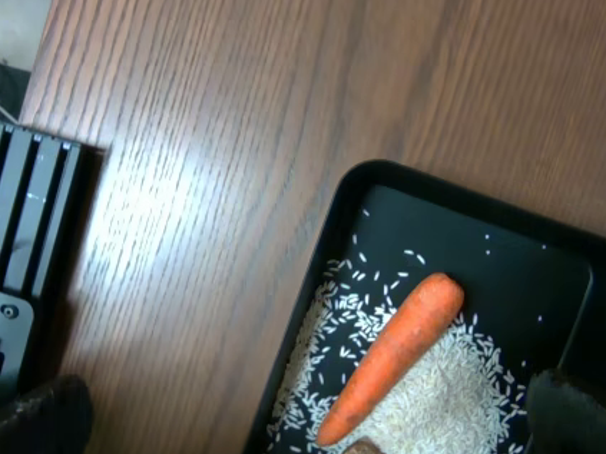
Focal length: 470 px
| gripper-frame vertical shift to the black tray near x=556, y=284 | 8.9 cm down |
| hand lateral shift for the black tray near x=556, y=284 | 15.9 cm to the right |
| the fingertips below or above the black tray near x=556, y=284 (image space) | below |
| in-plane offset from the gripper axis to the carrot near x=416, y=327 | 6.4 cm to the right; 10.2 cm down |
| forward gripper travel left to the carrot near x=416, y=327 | 15.6 cm |
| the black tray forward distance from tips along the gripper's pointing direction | 18.3 cm |
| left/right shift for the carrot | 6.4 cm to the right |
